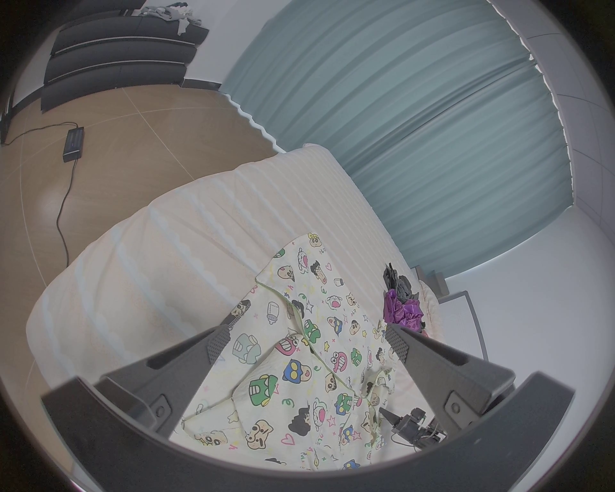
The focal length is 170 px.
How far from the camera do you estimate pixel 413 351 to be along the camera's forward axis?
63 mm

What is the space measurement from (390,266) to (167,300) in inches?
35.27

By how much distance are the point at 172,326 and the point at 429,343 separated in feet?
0.828

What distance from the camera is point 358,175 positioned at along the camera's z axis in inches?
54.56

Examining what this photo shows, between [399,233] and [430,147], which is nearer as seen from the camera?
[430,147]

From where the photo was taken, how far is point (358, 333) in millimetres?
421

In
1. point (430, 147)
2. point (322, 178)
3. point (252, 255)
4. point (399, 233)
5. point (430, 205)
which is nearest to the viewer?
point (252, 255)

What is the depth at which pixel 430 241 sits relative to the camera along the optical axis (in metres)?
1.493

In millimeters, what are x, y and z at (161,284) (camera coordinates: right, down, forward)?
(-191, 51, 172)

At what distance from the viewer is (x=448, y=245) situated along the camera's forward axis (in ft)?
4.743

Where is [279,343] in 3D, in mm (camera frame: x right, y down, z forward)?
(-45, 159, 245)

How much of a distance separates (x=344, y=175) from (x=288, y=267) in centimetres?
96.8

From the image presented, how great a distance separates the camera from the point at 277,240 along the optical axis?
364mm

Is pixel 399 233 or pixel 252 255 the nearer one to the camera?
pixel 252 255

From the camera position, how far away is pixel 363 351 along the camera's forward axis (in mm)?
398

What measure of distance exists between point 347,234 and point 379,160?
3.332 feet

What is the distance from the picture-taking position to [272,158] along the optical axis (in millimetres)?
533

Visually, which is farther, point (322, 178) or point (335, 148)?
point (335, 148)

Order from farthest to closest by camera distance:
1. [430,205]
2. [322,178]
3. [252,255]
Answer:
[430,205], [322,178], [252,255]

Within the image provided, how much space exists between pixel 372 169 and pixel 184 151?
1394 millimetres

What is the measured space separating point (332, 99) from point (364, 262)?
1.343 meters

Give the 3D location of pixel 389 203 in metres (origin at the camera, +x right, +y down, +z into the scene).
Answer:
(0.771, -0.396, 1.428)

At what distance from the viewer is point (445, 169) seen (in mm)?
1072
